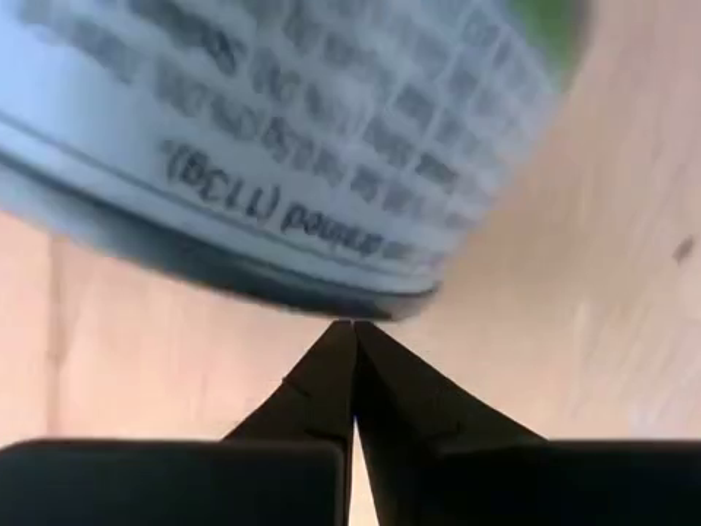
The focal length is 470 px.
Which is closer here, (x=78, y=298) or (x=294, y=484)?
(x=294, y=484)

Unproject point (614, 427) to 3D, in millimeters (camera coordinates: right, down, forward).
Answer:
(70, 44, 132)

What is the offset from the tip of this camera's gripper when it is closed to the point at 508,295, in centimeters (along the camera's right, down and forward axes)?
(3.8, -1.2, 0.9)

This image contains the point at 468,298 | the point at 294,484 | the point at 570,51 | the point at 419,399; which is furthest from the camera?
the point at 468,298

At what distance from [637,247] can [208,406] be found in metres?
0.117

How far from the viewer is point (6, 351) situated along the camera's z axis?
0.127 metres

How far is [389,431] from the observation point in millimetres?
78

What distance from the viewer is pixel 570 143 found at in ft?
0.350

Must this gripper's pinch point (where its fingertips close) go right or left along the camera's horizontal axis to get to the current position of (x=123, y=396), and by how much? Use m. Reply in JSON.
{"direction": "left", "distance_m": 0.067}

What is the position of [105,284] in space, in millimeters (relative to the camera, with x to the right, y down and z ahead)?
(-65, 6, 119)

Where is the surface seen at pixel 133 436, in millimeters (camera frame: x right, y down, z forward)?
(-66, 53, 137)

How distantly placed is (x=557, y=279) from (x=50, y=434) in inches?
5.99

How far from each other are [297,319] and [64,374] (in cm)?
7.2

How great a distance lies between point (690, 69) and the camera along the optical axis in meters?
0.101

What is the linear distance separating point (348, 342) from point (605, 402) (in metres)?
0.079

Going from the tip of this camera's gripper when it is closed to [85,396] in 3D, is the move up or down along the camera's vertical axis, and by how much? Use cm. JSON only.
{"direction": "down", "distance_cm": 1.9}

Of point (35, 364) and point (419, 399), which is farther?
point (35, 364)

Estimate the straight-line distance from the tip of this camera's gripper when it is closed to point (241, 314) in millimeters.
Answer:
32

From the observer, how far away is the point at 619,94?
103 mm

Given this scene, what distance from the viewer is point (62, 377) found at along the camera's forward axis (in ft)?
0.427

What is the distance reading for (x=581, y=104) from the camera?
0.104 metres

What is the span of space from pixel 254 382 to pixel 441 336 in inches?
2.05

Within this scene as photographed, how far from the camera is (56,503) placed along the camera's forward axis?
35 millimetres

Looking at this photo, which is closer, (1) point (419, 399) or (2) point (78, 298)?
(1) point (419, 399)

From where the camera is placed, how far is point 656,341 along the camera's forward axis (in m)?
0.123

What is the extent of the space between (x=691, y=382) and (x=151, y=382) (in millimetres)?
143

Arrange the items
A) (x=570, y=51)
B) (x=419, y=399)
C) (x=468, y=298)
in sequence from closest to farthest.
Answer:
(x=419, y=399)
(x=570, y=51)
(x=468, y=298)
